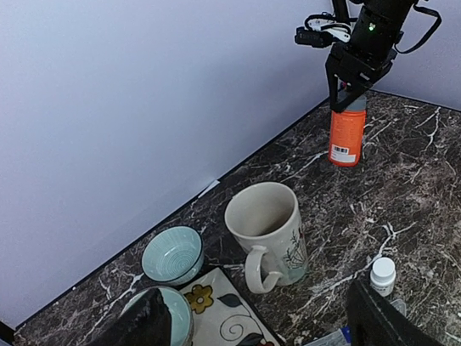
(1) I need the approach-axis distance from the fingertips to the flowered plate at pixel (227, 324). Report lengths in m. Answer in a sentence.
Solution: The forward offset of the flowered plate from the gripper's fingertips along the approach axis is 0.163 metres.
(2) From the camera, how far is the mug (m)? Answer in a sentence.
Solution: Measured from the camera, the mug is 0.403 metres away.
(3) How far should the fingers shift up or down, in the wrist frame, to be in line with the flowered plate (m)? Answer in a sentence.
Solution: In the wrist view, the vertical jog that puts the tool tip in line with the flowered plate is 0.284 metres down.
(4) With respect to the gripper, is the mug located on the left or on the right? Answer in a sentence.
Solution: Compared with the jaws, the mug is off to the right.
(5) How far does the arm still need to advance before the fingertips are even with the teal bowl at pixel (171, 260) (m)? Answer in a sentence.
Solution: The approach-axis offset between the TCP and the teal bowl at pixel (171, 260) is 0.274 metres.
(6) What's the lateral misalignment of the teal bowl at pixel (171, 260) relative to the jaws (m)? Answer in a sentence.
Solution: The left/right displacement of the teal bowl at pixel (171, 260) relative to the tool tip is 0.140 metres to the left.
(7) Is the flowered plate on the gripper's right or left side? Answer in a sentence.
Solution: To reach the flowered plate, the hand has to go left.
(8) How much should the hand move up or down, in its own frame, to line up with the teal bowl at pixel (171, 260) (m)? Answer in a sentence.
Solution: The TCP, moving up or down in the gripper frame to center on the teal bowl at pixel (171, 260), needs to go 0.270 metres down.
